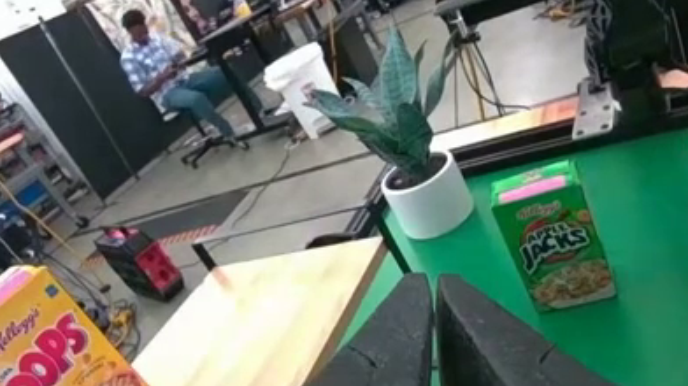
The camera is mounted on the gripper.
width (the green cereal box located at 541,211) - 7.1 cm
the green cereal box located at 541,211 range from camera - 46.0 cm
